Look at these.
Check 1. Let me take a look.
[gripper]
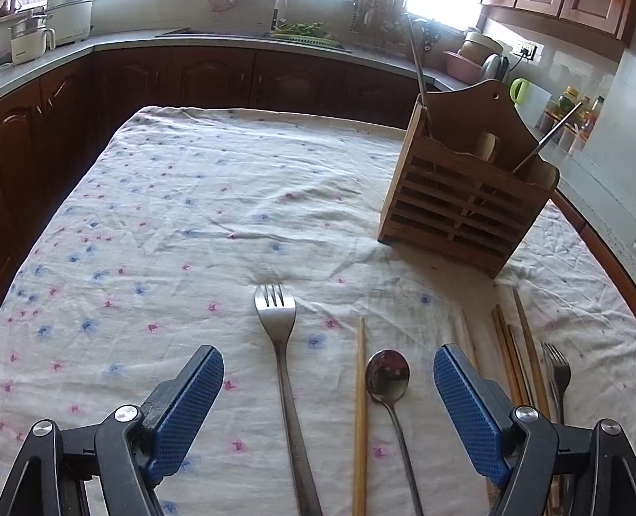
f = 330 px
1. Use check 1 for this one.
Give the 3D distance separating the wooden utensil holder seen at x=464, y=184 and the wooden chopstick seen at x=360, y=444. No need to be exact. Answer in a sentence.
The vector from the wooden utensil holder seen at x=464, y=184 to the wooden chopstick seen at x=360, y=444 has a length of 22 centimetres.
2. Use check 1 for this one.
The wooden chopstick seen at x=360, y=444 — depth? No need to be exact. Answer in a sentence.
The wooden chopstick seen at x=360, y=444 is at a depth of 17 centimetres.
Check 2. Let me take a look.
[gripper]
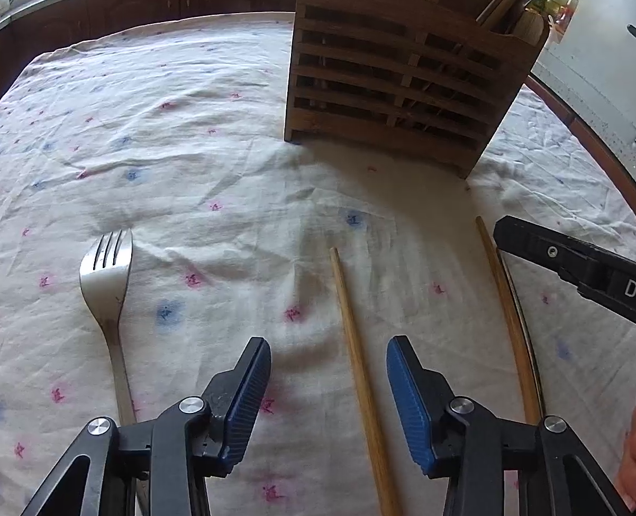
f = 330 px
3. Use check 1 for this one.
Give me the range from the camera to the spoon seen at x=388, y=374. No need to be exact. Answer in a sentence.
The image puts the spoon seen at x=388, y=374 at a depth of 20 centimetres.
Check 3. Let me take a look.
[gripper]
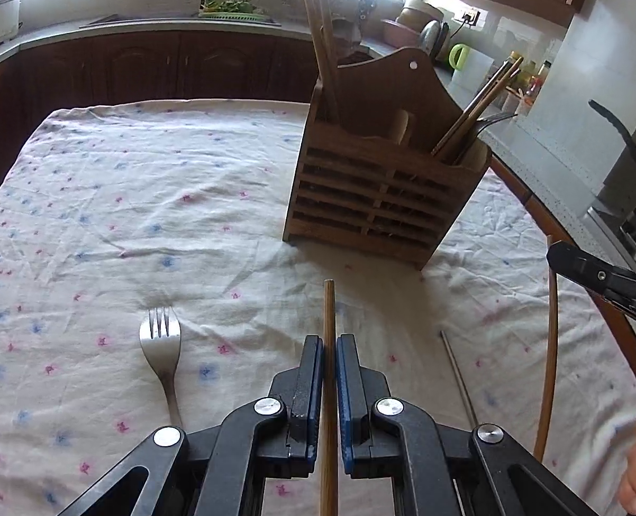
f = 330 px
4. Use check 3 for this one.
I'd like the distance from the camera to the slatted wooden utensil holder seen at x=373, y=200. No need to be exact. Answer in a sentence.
By my estimate, the slatted wooden utensil holder seen at x=373, y=200 is 26 centimetres from the camera.
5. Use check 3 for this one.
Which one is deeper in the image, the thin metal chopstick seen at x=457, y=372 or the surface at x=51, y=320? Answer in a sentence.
As for the surface at x=51, y=320 and the thin metal chopstick seen at x=457, y=372, the farther away is the thin metal chopstick seen at x=457, y=372.
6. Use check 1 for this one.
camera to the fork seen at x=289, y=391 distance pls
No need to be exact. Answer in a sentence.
Seen from the camera, the fork seen at x=289, y=391 lies at a depth of 19 centimetres.
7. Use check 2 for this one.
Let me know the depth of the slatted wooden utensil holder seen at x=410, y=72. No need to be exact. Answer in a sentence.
The slatted wooden utensil holder seen at x=410, y=72 has a depth from the camera of 17 centimetres.
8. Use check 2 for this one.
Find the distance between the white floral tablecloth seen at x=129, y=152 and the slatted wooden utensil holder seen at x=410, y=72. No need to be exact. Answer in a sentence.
The estimated distance from the slatted wooden utensil holder seen at x=410, y=72 to the white floral tablecloth seen at x=129, y=152 is 19 centimetres.
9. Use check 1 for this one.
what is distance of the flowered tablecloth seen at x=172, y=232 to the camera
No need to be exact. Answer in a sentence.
The flowered tablecloth seen at x=172, y=232 is at a depth of 27 centimetres.
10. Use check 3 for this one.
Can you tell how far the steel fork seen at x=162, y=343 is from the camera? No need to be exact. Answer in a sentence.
The z-distance from the camera to the steel fork seen at x=162, y=343 is 19 centimetres.
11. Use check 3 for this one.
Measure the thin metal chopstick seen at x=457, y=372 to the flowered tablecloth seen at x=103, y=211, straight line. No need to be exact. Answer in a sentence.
Going straight from the thin metal chopstick seen at x=457, y=372 to the flowered tablecloth seen at x=103, y=211 covers 35 centimetres.
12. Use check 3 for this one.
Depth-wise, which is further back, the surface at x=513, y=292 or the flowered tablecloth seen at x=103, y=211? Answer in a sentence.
Of the surface at x=513, y=292 and the flowered tablecloth seen at x=103, y=211, the one farther from the camera is the surface at x=513, y=292.
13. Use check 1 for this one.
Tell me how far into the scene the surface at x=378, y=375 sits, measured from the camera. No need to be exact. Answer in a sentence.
From where the picture was taken, the surface at x=378, y=375 is about 20 centimetres away.
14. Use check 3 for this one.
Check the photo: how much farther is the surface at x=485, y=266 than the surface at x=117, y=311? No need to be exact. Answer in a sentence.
Relative to the surface at x=117, y=311, the surface at x=485, y=266 is further back by 14 centimetres.
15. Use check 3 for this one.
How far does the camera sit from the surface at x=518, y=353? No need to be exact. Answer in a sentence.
Measured from the camera, the surface at x=518, y=353 is 27 centimetres away.
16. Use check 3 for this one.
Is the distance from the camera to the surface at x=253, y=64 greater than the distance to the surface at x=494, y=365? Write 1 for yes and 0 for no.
1
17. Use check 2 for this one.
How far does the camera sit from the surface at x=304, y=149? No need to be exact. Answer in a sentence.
The surface at x=304, y=149 is at a depth of 21 centimetres.
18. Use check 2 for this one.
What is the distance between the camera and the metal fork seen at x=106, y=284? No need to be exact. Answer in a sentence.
From where the picture was taken, the metal fork seen at x=106, y=284 is about 12 centimetres away.
